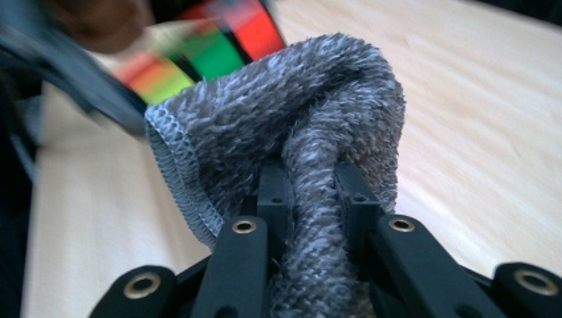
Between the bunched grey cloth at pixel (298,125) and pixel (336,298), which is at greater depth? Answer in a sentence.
The bunched grey cloth at pixel (298,125) is further away.

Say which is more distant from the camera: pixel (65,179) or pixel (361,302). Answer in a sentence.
It's pixel (65,179).

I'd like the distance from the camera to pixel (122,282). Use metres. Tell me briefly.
0.057 m.

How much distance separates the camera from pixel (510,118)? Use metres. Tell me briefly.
Close to 0.260 m.

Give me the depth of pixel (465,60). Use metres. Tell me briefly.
Somewhere near 0.331 m.

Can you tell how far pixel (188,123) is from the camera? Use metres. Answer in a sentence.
It's 0.078 m away.

